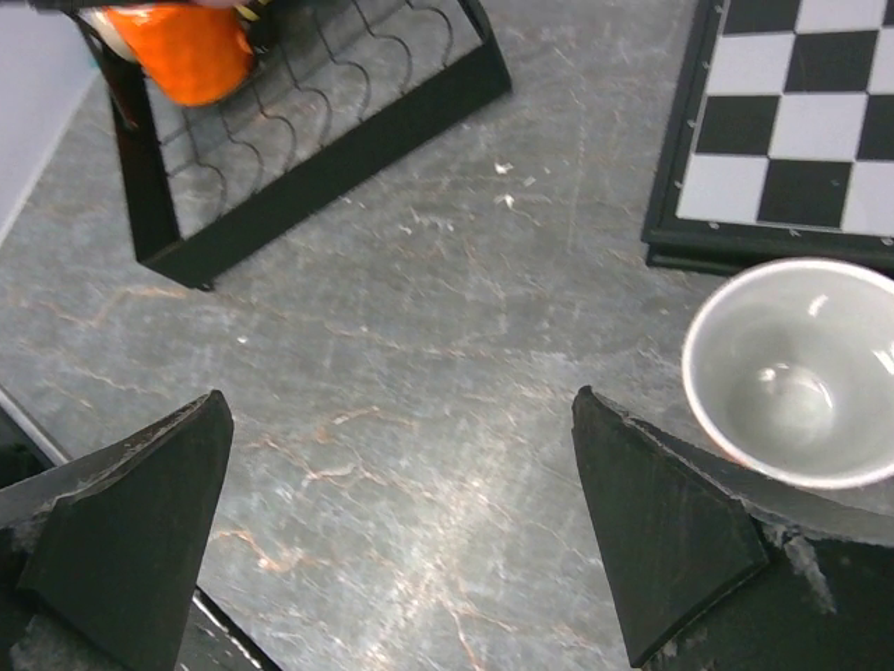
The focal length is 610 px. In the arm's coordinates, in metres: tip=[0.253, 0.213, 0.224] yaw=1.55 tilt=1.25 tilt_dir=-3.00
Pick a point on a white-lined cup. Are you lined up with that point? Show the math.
White-lined cup: pixel (820, 371)
Going straight down, the gripper lands at: (565, 481)
Error right in the picture ≈ 0.126 m
Error up in the picture ≈ 0.045 m
Picture right, in the arm's axes = (cos(yaw), sin(yaw)) = (cos(1.55), sin(1.55)) = (0.021, 1.000)
Picture up, in the arm's axes = (-sin(yaw), cos(yaw)) = (-1.000, 0.021)
Move = error right · picture right + error up · picture up = 0.126 · (0.021, 1.000) + 0.045 · (-1.000, 0.021) = (-0.042, 0.127) m
Goal = tip + move = (0.253, 0.213) + (-0.042, 0.127) = (0.211, 0.340) m
Length of the move = √((-0.042)² + 0.127²) = 0.134 m
Lined up (within 0.02 m)? 0.134 ≥ 0.02, so no
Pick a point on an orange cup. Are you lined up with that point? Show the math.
Orange cup: pixel (183, 49)
Going straight down, the gripper lands at: (565, 481)
Error right in the picture ≈ -0.248 m
Error up in the picture ≈ 0.326 m
Picture right, in the arm's axes = (cos(yaw), sin(yaw)) = (cos(1.55), sin(1.55)) = (0.021, 1.000)
Picture up, in the arm's axes = (-sin(yaw), cos(yaw)) = (-1.000, 0.021)
Move = error right · picture right + error up · picture up = -0.248 · (0.021, 1.000) + 0.326 · (-1.000, 0.021) = (-0.331, -0.241) m
Goal = tip + move = (0.253, 0.213) + (-0.331, -0.241) = (-0.078, -0.028) m
Length of the move = √((-0.331)² + (-0.241)²) = 0.409 m
Lined up (within 0.02 m)? 0.409 ≥ 0.02, so no
